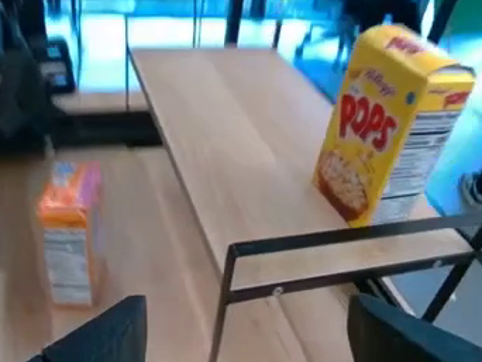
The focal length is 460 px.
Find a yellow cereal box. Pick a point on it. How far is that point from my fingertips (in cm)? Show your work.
Where the fingertips would meet: pixel (256, 313), depth ≈ 10.9 cm
Yellow cereal box: pixel (406, 85), depth ≈ 27.7 cm
Forward = object depth − fingertip depth = 27.7 − 10.9 = 16.8 cm
Right of the fingertips ≈ 10.7 cm
Down from the fingertips ≈ -10.9 cm
Straight-line distance = √(forward² + right² + down²) = √(16.8² + 10.7² + (-10.9)²) = 22.7 cm
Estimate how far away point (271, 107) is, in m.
0.485
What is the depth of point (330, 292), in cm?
50.3
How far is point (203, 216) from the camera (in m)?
0.339
